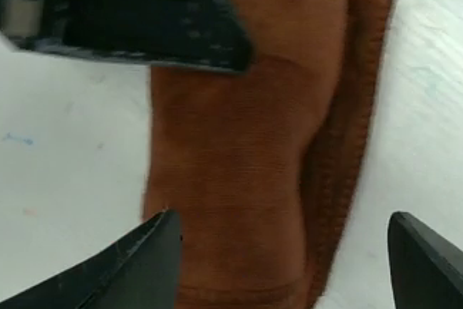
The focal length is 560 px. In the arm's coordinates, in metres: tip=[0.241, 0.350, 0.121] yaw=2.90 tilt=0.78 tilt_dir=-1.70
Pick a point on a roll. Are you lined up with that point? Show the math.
Roll: at (250, 194)
Where the gripper would land, going straight down: (309, 176)
Gap right in the image ≈ -0.018 m
Gap up in the image ≈ -0.001 m
Image right, in the arm's axes = (cos(yaw), sin(yaw)) = (cos(2.90), sin(2.90)) = (-0.971, 0.239)
Image up, in the arm's axes = (-sin(yaw), cos(yaw)) = (-0.239, -0.971)
Move = gap right * image right + gap up * image up = -0.018 * (-0.971, 0.239) + (-0.001) * (-0.239, -0.971) = (0.018, -0.003) m
New position = tip + move = (0.241, 0.350) + (0.018, -0.003) = (0.259, 0.347) m
Distance to move = sqrt(0.018^2 + (-0.003)^2) = 0.018 m
Lined up (within 0.02 m)? 0.018 < 0.02, so yes
